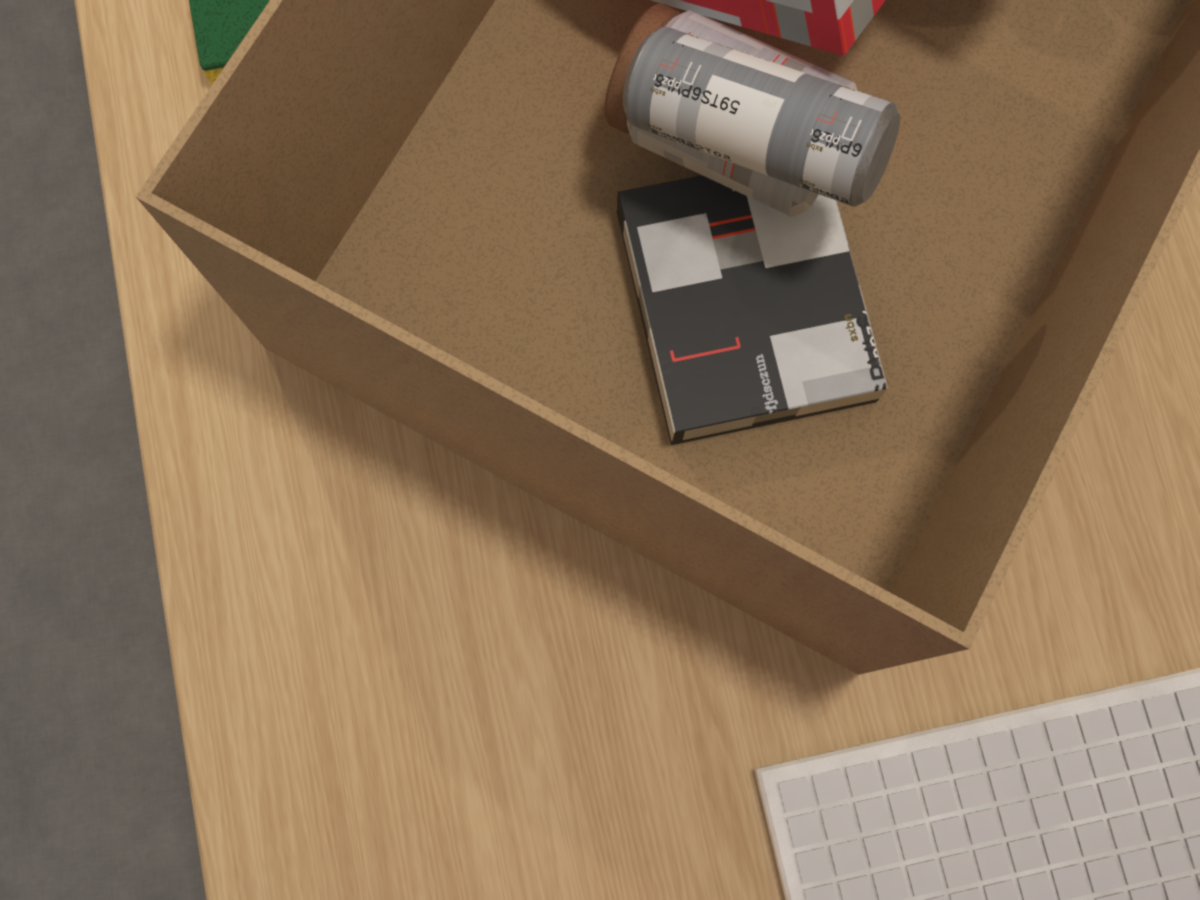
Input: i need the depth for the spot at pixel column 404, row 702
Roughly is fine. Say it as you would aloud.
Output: seven hundred seventeen millimetres
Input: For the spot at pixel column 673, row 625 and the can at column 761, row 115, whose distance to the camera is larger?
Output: the spot at pixel column 673, row 625
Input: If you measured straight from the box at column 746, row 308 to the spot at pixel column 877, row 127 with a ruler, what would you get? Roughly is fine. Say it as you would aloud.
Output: one hundred fifty-five millimetres
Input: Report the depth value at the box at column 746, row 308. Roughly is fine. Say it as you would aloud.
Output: seven hundred thirty-two millimetres
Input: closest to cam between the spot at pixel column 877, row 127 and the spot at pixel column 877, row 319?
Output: the spot at pixel column 877, row 127
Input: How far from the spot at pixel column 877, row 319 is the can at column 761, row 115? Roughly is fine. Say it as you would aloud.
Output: one hundred ninety-one millimetres
